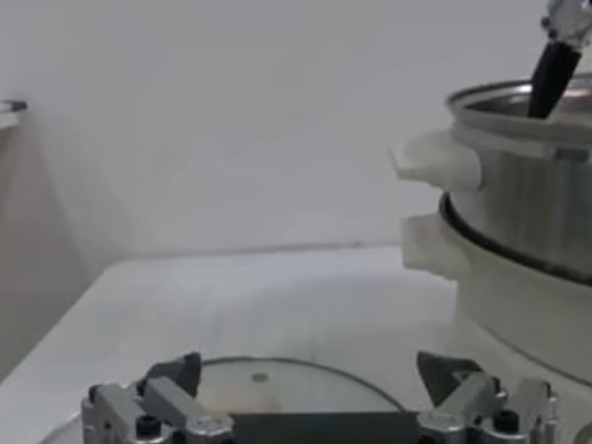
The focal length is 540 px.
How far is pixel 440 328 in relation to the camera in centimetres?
51.7

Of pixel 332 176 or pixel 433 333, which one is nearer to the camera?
pixel 433 333

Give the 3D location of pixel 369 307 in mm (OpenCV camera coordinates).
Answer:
(77, 90, 568)

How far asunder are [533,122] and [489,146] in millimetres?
31

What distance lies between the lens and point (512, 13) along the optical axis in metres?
0.632

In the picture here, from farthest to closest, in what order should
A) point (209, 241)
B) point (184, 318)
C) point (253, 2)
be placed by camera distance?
point (209, 241), point (253, 2), point (184, 318)

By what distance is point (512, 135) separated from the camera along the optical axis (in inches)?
10.73

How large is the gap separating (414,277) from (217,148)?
0.293m

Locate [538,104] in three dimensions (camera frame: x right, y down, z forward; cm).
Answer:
(15.9, -7.7, 36.2)

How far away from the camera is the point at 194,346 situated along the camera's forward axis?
0.514 meters

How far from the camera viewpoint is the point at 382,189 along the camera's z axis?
2.315ft

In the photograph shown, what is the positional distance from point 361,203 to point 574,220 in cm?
46.4

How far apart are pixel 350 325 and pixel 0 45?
1.778ft

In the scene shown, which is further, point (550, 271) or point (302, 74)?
point (302, 74)

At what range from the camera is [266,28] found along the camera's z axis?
2.126ft

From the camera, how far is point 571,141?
24.6cm

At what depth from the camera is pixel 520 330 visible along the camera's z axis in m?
0.293
